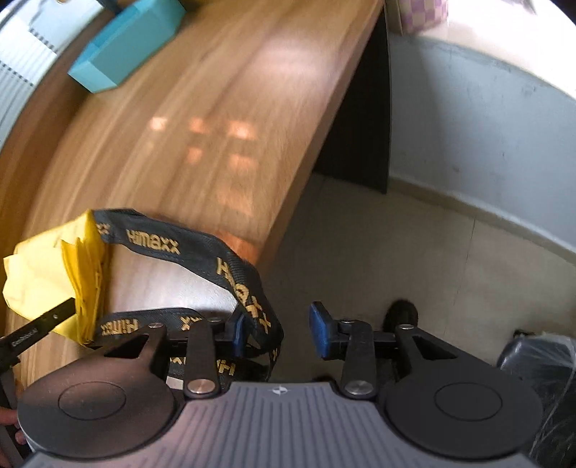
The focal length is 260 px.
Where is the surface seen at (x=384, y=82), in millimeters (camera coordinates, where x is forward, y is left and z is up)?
(433, -212, 323)

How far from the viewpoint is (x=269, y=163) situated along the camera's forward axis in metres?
0.207

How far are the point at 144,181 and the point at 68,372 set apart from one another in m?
0.250

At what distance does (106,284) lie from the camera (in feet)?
0.770

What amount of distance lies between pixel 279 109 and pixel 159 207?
144 mm

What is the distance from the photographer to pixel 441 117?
0.461 metres

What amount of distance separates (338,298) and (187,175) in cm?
72.5

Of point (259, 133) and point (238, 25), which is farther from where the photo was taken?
point (238, 25)

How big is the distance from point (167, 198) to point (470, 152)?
2.156ft

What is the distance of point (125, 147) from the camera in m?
0.302

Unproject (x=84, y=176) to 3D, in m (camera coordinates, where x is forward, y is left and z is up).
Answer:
(0.333, 0.305, 0.109)

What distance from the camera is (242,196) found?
0.207 metres

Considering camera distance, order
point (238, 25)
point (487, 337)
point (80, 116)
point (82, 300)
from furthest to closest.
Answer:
point (487, 337)
point (80, 116)
point (238, 25)
point (82, 300)

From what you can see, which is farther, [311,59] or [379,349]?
[311,59]

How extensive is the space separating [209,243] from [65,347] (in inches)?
10.70

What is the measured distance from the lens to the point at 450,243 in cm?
75.5

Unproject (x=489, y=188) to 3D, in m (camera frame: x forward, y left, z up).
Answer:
(0.572, -0.595, 0.159)

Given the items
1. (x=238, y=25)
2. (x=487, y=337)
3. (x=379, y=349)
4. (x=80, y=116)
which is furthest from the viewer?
(x=487, y=337)

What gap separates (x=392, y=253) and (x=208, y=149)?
2.459ft

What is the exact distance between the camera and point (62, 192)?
0.355 metres

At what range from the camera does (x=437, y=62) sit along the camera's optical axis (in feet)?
1.104

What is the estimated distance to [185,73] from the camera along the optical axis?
0.297 meters

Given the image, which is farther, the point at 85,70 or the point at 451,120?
the point at 451,120
